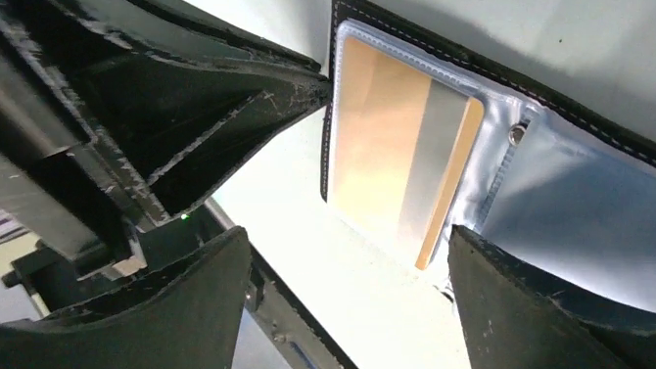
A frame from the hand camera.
what sideways move puts the gripper in line with the holder near (616, 213)?
a: 6.6 cm to the right
b: 6.6 cm to the left
Answer:
a: 6.6 cm to the right
